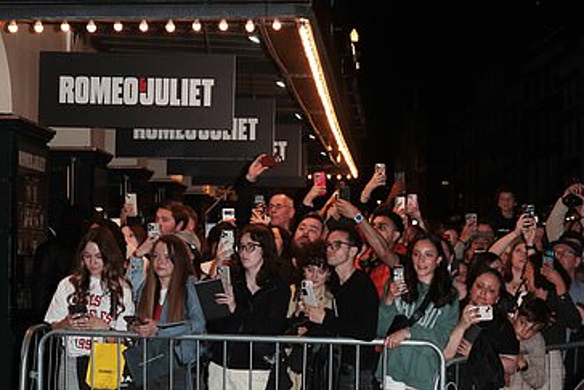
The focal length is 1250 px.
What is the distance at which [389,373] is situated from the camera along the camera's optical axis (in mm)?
7638

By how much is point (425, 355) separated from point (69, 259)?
487cm

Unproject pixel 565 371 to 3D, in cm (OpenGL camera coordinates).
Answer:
(206, -133, -928)

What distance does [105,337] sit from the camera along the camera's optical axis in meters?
8.01

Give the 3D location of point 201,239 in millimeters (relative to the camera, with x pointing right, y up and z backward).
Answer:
(-932, -463, -12881)

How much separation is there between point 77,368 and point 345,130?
1221cm

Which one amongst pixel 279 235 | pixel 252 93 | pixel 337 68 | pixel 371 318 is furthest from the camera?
pixel 252 93

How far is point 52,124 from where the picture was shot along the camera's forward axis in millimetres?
10993

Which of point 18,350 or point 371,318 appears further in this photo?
point 18,350

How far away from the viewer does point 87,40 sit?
593 inches

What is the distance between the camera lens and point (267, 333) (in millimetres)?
8046

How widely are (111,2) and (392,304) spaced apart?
9.46 ft

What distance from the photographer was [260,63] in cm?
1539

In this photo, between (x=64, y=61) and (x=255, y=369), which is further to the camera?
(x=64, y=61)

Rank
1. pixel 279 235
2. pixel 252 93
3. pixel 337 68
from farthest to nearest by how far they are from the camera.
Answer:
pixel 252 93
pixel 337 68
pixel 279 235

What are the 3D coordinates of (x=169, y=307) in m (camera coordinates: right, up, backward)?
(-0.80, -0.73, -8.16)

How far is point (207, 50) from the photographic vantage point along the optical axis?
14064 millimetres

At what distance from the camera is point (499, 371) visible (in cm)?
744

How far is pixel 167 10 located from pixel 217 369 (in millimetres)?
2531

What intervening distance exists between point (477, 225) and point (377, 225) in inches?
72.2

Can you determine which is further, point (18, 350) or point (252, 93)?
point (252, 93)

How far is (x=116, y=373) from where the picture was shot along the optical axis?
26.1 ft

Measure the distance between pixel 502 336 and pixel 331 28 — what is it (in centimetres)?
412
